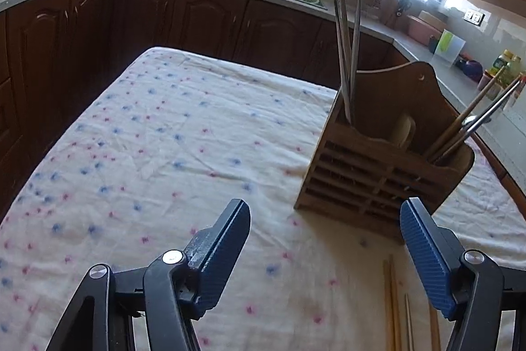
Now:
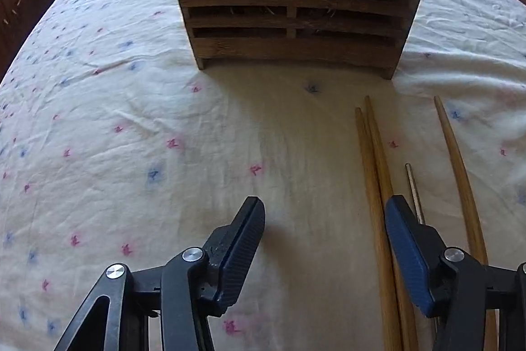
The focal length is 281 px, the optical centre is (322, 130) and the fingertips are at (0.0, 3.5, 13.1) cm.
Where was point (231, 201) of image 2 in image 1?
[318, 295]
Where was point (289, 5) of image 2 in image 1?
[368, 197]
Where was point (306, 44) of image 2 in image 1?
[365, 217]
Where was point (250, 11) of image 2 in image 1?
[345, 193]
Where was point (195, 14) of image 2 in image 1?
[313, 181]
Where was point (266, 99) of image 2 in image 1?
[338, 243]
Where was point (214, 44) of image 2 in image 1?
[314, 200]
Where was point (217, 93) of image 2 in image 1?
[309, 231]
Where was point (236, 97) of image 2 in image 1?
[321, 237]
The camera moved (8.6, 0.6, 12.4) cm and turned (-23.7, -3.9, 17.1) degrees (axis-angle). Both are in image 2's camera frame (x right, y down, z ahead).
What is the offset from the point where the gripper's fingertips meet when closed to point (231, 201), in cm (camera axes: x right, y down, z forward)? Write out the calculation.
Match in image 1: (318, 295)
Lens distortion: too large to triangulate
Depth by eye ≈ 12.8 cm
Right of the camera ≈ -4.4 cm
Down from the camera ≈ 3.4 cm
From the fingertips = (right, down, depth) - fingertips = (-4.4, 3.4, 12.8) - (0.0, 3.5, 13.1) = (-4.4, -0.1, -0.3) cm
Would closing now pinch that exact spot? maybe
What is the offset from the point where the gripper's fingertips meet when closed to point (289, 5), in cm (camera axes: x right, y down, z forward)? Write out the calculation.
Match in image 1: (368, 197)
Lens distortion: too large to triangulate
Depth by eye ≈ 14.5 cm
Right of the camera ≈ -1.9 cm
Down from the camera ≈ -7.0 cm
From the fingertips = (right, down, depth) - fingertips = (-1.9, -7.0, 14.5) - (0.0, 3.5, 13.1) = (-1.9, -10.5, 1.4) cm
Would closing now pinch that exact spot? no
